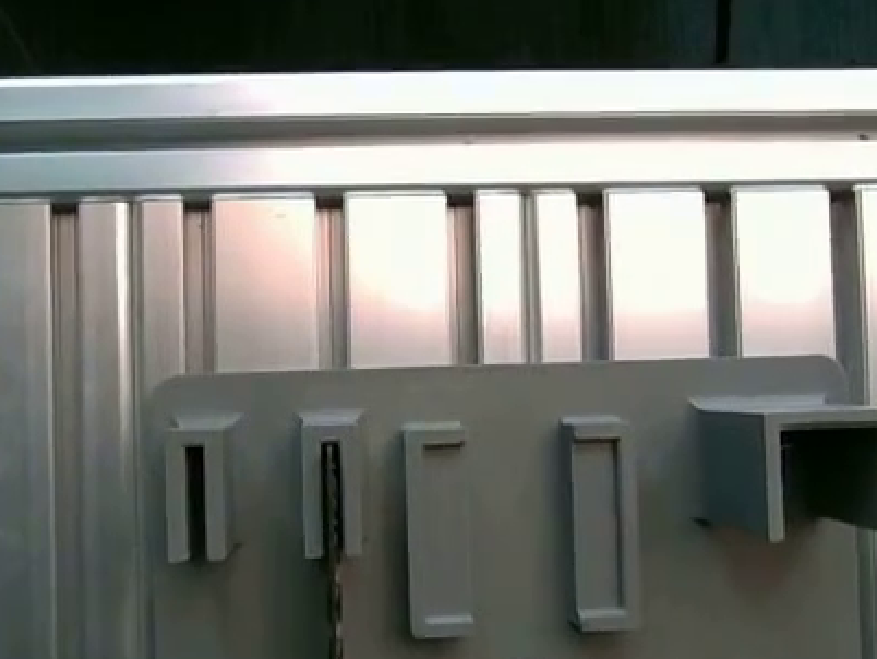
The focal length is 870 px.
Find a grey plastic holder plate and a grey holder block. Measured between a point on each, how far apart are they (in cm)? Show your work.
Grey plastic holder plate: at (526, 500), depth ≈ 25.2 cm
Grey holder block: at (803, 461), depth ≈ 25.5 cm
Gap in the image plane ≈ 8.4 cm
Depth gap = 25.5 - 25.2 = 0.3 cm
Straight-line distance = √(gap in the image plane² + depth gap²) = √(8.4² + 0.3²) = 8.4 cm
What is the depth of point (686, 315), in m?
0.26
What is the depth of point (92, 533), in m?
0.25
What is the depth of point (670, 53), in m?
1.10
